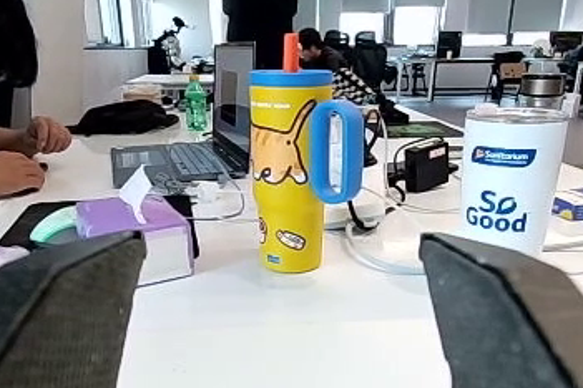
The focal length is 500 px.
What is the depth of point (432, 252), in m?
0.093
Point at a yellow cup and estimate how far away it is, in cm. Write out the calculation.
Location: (293, 108)
Opposite edges: (307, 72), (307, 271)
Apparent size = 271 − 72 = 199 px
Actual size ≈ 20.7 cm
Depth = focal length × actual size / apparent size = 500 × 20.7 / 199 = 52.0 cm
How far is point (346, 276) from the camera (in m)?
0.534
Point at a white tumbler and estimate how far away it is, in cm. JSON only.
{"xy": [515, 143], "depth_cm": 44.2}
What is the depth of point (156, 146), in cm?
112.3
